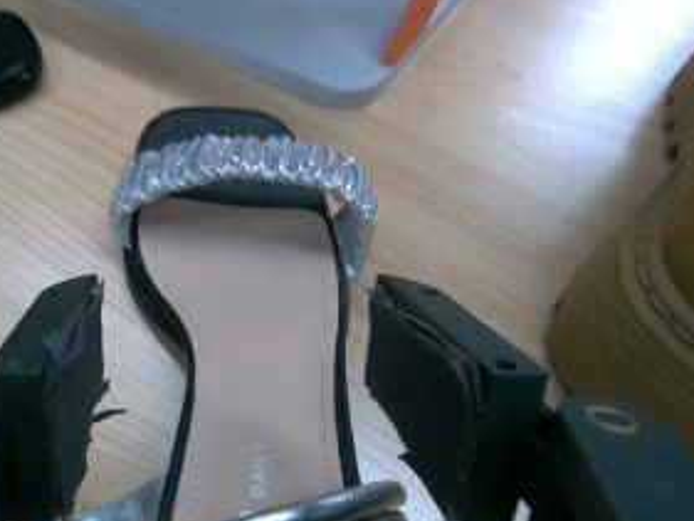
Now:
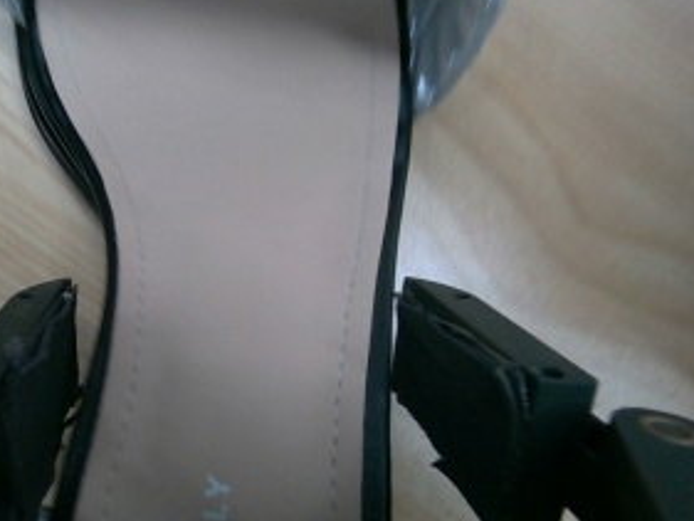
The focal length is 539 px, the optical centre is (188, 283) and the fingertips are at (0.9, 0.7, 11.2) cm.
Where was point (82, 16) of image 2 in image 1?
[164, 243]
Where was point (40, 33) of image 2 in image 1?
[141, 251]
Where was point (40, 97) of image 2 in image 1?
[141, 283]
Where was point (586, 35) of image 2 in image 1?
[436, 245]
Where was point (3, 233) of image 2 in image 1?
[114, 363]
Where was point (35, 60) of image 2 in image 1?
[138, 265]
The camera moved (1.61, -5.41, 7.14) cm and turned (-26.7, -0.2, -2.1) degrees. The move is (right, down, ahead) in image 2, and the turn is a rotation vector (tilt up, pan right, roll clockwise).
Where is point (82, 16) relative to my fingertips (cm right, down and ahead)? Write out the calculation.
Match in image 1: (164, 243)
Lens distortion: small
Corrected for the turn = (164, 243) rotated by (26.7, 0.2, 2.1) degrees = (169, -41)
Shift in x = 169 - 82 = 87 px
Pixels from centre = 169 - 188 = -19 px
Depth = (focal length · move right - pixels from centre · move ahead) / shift = (539 · 1.61 - (-19) · 7.14) / 87 = (867.79 - (-135.66)) / 87 = 1003.45 / 87 = 11.5 cm
Right of the camera = (x - centre x) · depth / focal length = (82 - 188) · 11.5 / 539 = -2.3 cm
Down from the camera = (y - centre y) · depth / focal length = (16 - 283) · 11.5 / 539 = -5.7 cm
From the fingertips = (right, down, depth) - fingertips = (-2.3, -5.7, 11.5) - (0.9, 0.7, 11.2) = (-3.2, -6.4, 0.3) cm
Between the fingers? no
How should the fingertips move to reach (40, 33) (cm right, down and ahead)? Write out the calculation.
Match in image 1: (141, 251)
Lens distortion: small
Corrected for the turn = (141, 251) rotated by (26.7, 0.2, 2.1) degrees = (142, -31)
Shift in x = 142 - 40 = 102 px
Pixels from centre = 142 - 188 = -46 px
Depth = (focal length · move right - pixels from centre · move ahead) / shift = (539 · 1.61 - (-46) · 7.14) / 102 = (867.79 - (-328.44)) / 102 = 1196.23 / 102 = 11.7 cm
Right of the camera = (x - centre x) · depth / focal length = (40 - 188) · 11.7 / 539 = -3.2 cm
Down from the camera = (y - centre y) · depth / focal length = (33 - 283) · 11.7 / 539 = -5.4 cm
From the fingertips = (right, down, depth) - fingertips = (-3.2, -5.4, 11.7) - (0.9, 0.7, 11.2) = (-4.1, -6.1, 0.5) cm
Between the fingers? no
